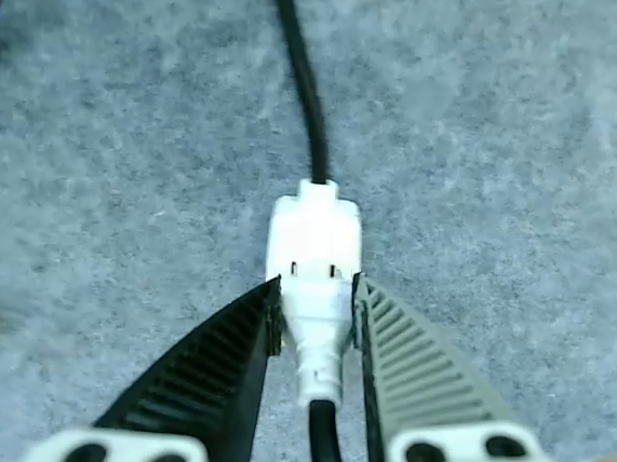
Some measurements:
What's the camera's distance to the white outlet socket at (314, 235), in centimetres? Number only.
14.7
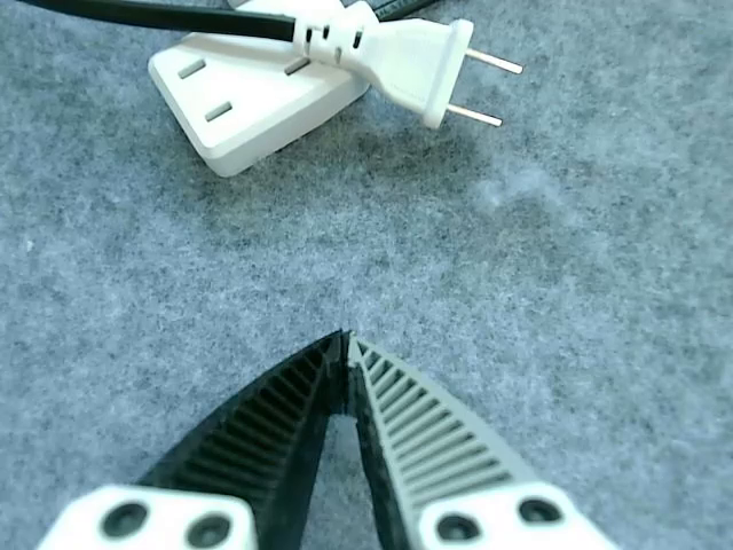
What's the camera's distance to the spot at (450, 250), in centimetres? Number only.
13.2
